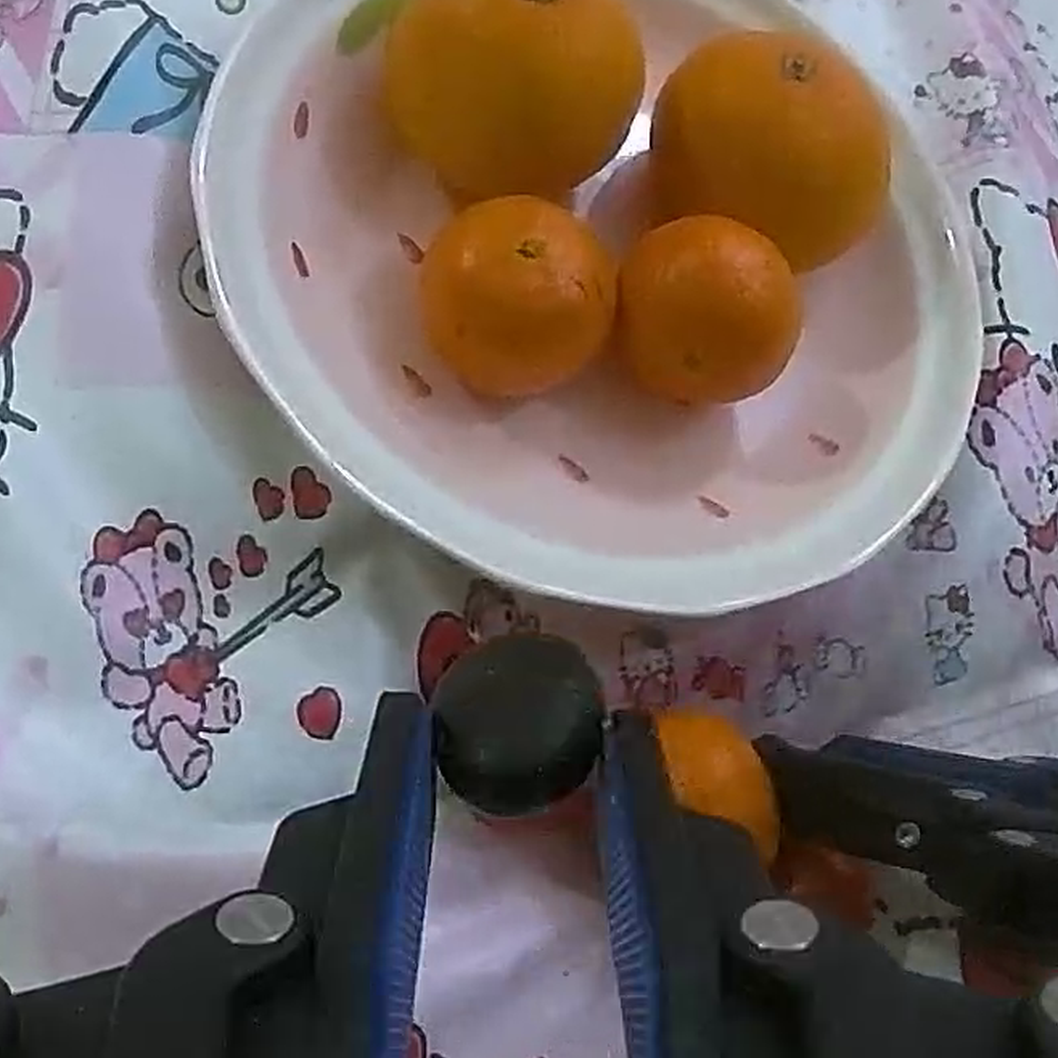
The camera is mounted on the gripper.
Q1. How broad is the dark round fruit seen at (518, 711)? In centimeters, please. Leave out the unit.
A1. 2.1

